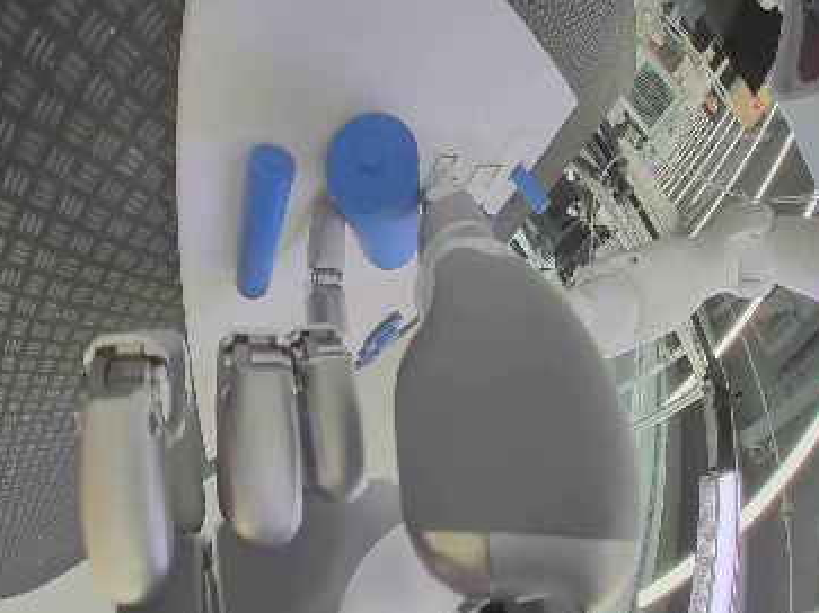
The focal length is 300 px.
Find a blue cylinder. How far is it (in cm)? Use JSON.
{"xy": [269, 170], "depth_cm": 9.1}
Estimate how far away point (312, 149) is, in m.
0.12
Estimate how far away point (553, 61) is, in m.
0.18
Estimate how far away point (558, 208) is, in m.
1.45
